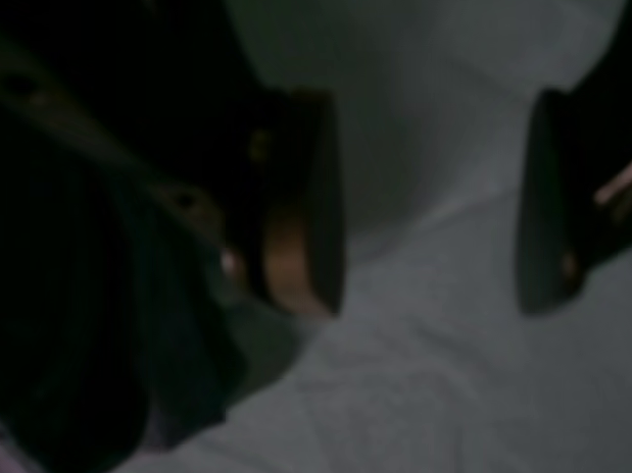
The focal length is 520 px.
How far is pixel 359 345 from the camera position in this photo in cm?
20.7

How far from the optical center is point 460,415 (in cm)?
19.8

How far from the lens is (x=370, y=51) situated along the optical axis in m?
0.193

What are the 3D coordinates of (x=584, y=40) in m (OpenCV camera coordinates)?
(0.092, -0.069, 0.170)

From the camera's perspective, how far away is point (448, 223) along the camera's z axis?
19.1 centimetres

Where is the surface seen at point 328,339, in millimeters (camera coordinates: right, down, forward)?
(3, 41, 210)

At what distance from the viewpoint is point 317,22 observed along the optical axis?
0.648ft

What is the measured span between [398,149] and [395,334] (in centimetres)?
7.3

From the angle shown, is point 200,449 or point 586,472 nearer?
point 586,472

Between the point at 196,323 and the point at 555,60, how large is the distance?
0.165 meters

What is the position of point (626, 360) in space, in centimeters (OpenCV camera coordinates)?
(11.1, 4.6, 17.8)

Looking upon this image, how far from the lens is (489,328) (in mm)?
192

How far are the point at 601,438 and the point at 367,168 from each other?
133mm

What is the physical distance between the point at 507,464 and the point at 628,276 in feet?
0.276

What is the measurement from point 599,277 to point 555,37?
89 millimetres

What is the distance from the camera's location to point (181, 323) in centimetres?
20.8

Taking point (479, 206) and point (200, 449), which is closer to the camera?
point (479, 206)

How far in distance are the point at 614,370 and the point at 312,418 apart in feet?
0.382

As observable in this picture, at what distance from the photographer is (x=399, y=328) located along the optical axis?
202mm

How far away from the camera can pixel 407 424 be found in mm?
205
